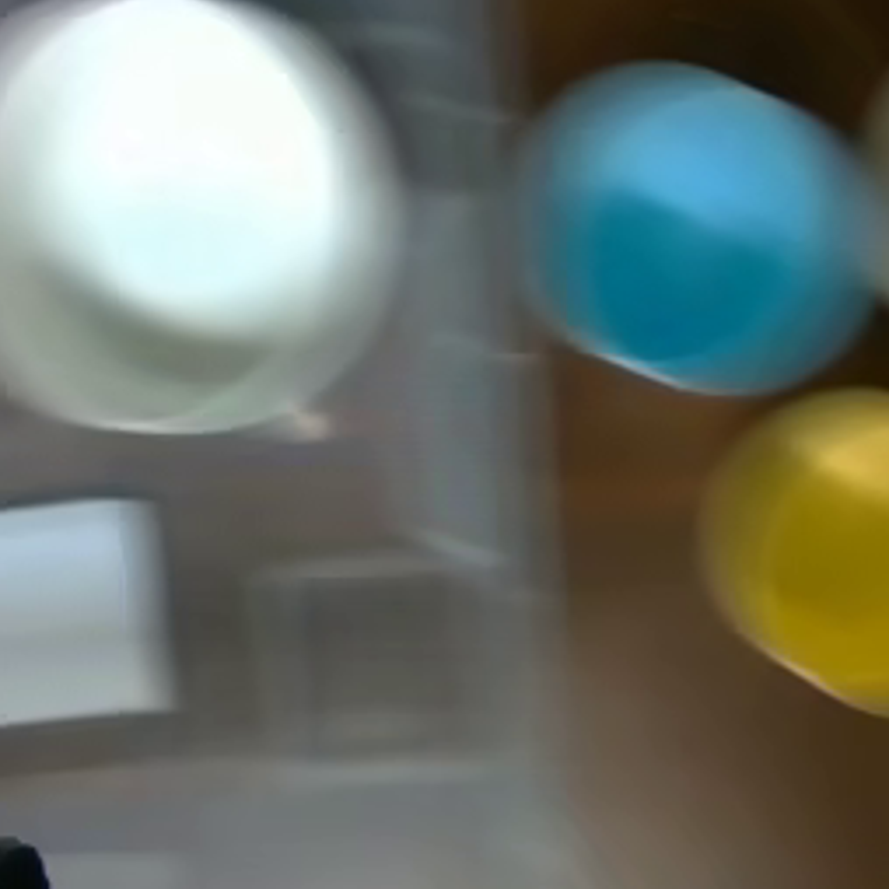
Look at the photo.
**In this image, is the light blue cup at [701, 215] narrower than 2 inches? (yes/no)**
No.

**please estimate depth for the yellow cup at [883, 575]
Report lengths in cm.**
~29.7 centimetres.

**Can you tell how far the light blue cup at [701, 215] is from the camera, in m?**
~0.294 metres.

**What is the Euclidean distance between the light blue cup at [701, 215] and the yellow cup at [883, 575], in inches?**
~4.1 inches.

